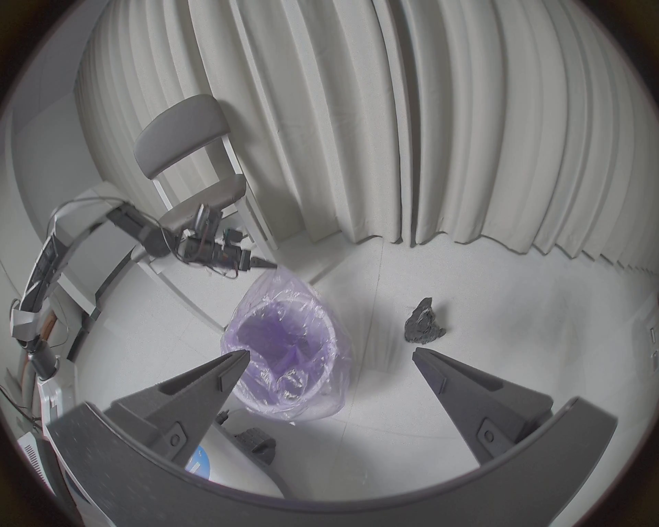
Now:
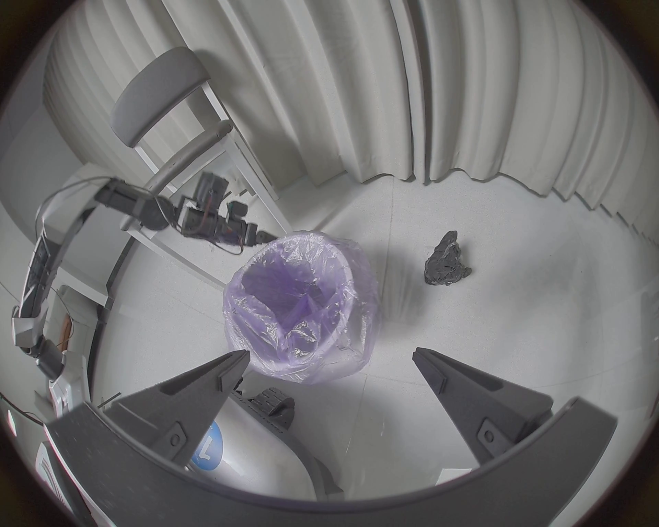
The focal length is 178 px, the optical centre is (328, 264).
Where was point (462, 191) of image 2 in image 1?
[444, 253]
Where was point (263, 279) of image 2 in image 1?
[259, 330]
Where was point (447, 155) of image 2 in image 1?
[432, 222]
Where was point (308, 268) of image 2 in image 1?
[300, 322]
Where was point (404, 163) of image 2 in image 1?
[393, 227]
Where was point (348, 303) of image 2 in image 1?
[331, 357]
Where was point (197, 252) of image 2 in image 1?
[194, 286]
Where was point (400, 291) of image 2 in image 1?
[381, 346]
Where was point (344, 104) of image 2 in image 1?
[343, 175]
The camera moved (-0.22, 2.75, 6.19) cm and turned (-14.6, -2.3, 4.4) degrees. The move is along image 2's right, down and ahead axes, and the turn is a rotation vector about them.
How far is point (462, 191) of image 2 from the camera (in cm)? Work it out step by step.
Same point in image 1: (444, 253)
Lens distortion: too large to triangulate
Depth ≈ 51.5 cm
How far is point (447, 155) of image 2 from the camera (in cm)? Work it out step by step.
Same point in image 1: (432, 222)
Lens distortion: too large to triangulate
Depth ≈ 49.0 cm
